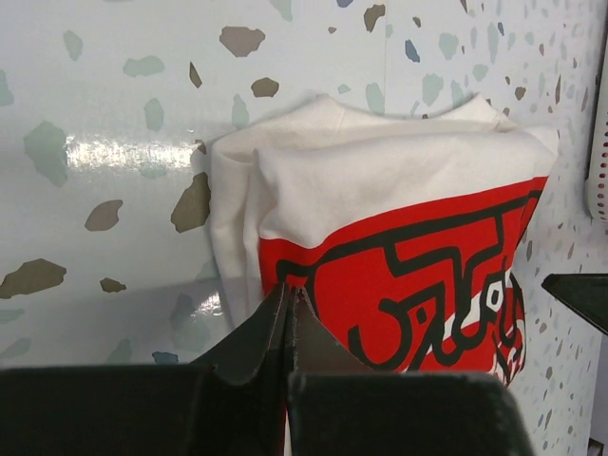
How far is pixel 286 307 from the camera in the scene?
0.115m

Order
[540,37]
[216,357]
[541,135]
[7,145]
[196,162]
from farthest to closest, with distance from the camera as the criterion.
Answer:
[540,37], [541,135], [196,162], [7,145], [216,357]

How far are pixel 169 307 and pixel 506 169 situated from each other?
0.203 m

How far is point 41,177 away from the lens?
0.117 m

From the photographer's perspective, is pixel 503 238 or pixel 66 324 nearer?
pixel 66 324

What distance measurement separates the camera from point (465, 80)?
0.251 m

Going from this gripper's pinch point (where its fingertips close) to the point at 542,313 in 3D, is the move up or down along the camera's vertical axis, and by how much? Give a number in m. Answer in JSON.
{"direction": "down", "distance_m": 0.064}

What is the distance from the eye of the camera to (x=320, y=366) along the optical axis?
7.3 cm

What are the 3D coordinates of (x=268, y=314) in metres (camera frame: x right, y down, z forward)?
(-0.012, 0.024, 0.107)

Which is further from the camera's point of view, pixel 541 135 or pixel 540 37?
pixel 540 37

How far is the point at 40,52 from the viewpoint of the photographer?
0.113m

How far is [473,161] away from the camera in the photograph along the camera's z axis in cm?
20.5

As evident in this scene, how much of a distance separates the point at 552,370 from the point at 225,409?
514 mm

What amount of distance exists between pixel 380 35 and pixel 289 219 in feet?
0.408

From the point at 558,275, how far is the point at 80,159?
0.308 m

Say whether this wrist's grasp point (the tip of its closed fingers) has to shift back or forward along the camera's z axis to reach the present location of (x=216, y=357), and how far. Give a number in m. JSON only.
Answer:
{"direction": "back", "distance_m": 0.071}

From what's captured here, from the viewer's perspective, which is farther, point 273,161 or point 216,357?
point 273,161

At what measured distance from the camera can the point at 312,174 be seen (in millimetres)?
144

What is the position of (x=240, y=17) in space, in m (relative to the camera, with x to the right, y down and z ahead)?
(-0.028, -0.087, 0.150)

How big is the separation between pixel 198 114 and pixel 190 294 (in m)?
0.072

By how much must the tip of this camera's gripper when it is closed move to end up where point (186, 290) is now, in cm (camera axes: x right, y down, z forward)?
(-4.2, 0.0, 0.2)

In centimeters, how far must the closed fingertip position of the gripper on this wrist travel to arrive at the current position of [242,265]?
2.4

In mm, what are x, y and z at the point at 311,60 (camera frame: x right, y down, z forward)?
(0, -80, 173)

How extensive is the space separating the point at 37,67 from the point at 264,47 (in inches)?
3.29

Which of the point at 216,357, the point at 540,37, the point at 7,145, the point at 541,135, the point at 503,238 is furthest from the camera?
the point at 540,37

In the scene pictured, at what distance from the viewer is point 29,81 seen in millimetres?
112

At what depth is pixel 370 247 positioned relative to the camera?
18.1 cm
